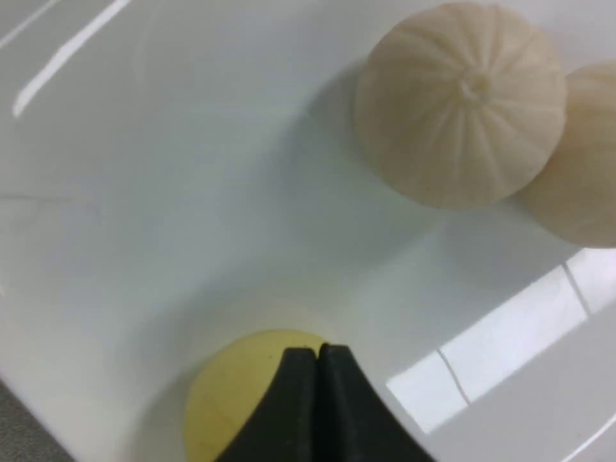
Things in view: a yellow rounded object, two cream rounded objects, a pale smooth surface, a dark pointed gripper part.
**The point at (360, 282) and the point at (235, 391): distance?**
~51mm

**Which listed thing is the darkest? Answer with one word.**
Gripper

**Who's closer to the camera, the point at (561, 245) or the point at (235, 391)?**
The point at (235, 391)

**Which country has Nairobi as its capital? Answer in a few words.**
Kenya

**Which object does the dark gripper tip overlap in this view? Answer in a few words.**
The yellow rounded object

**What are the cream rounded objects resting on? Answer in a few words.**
A pale, smooth, shiny surface

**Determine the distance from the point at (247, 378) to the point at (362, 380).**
~66mm

